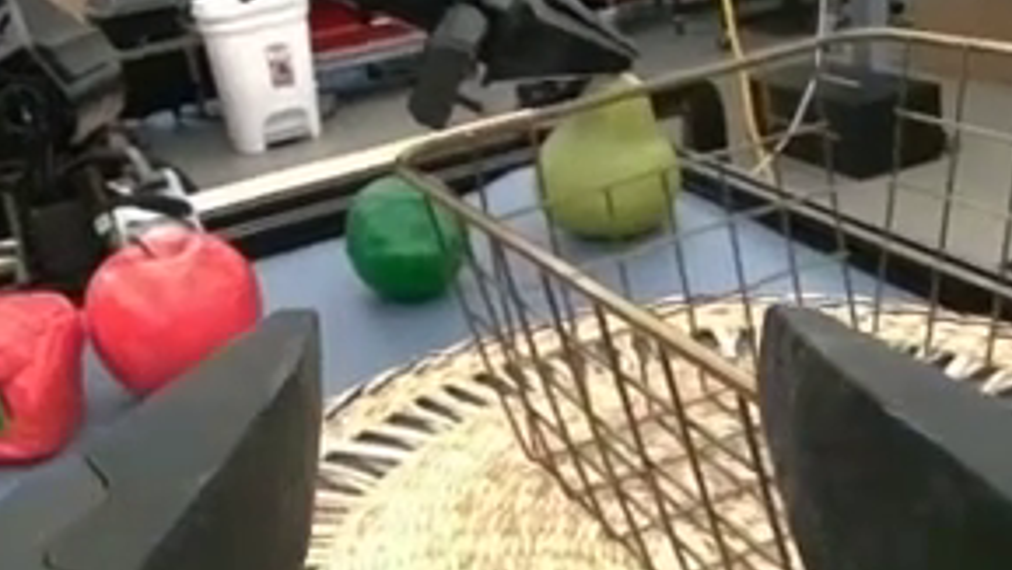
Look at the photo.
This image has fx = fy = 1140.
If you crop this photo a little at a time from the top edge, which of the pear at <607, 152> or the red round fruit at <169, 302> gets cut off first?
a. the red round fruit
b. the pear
b
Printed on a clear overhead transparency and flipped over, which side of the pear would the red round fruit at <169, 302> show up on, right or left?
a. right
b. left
a
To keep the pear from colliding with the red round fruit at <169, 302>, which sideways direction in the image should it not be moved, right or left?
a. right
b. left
b
